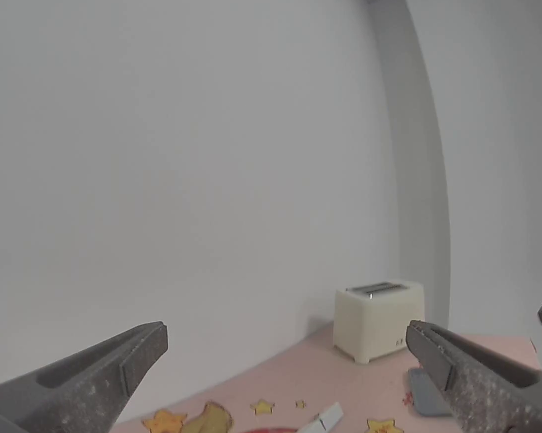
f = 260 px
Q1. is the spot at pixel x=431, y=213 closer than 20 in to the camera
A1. No.

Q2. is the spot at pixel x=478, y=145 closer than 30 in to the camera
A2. No.

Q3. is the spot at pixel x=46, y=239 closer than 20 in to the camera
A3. Yes.

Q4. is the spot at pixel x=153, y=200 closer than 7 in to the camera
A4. No.

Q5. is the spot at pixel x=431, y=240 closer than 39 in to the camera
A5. No.

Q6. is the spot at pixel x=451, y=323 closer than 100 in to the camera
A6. Yes.

